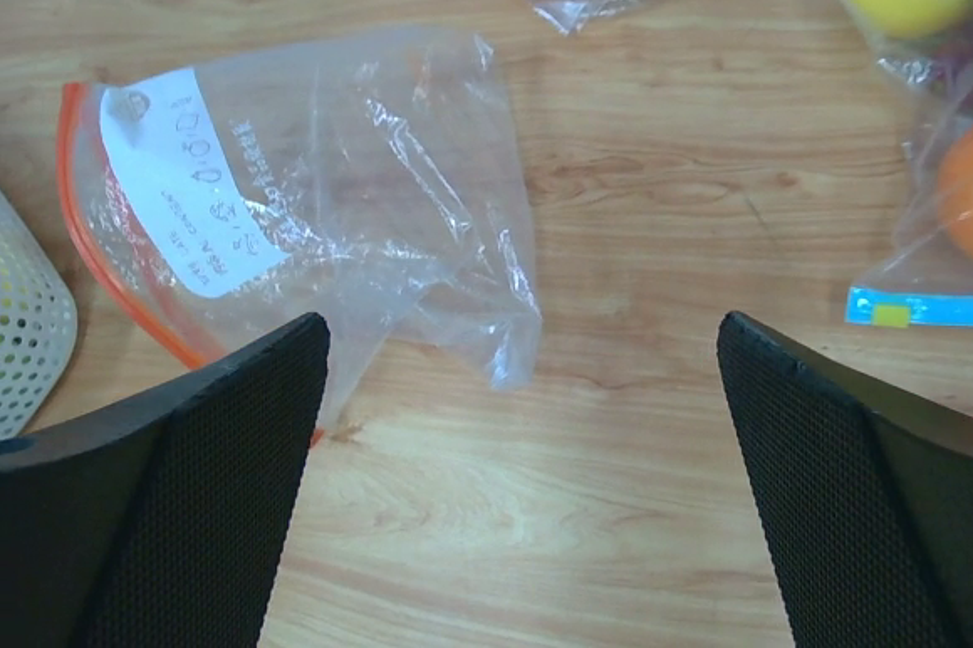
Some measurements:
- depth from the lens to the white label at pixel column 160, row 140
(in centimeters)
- Close to 30.0 centimetres.
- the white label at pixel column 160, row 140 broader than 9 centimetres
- Nope
